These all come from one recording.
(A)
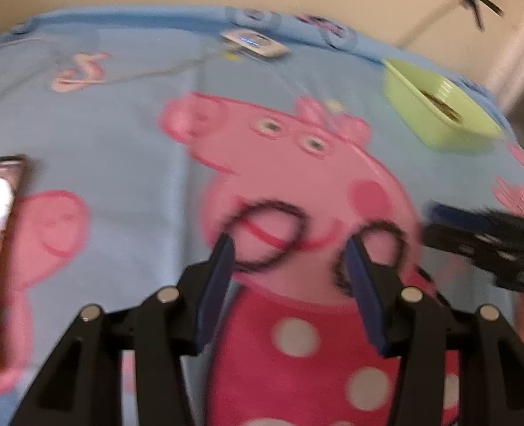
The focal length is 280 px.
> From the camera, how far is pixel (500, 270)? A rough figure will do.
4 inches
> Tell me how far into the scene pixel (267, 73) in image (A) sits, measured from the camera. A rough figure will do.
12 inches
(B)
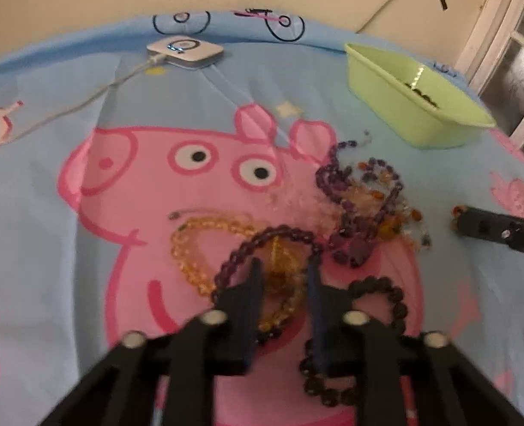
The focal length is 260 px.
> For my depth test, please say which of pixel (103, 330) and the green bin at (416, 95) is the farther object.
The green bin at (416, 95)
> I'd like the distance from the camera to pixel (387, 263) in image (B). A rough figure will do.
6 inches
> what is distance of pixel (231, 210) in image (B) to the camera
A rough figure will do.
6 inches
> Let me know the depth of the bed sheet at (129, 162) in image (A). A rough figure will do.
8 inches
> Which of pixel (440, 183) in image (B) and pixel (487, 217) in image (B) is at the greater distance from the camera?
Pixel (440, 183) in image (B)
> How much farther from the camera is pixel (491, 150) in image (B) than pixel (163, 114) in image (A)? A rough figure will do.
2 inches
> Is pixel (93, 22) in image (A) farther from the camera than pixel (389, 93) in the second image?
Yes
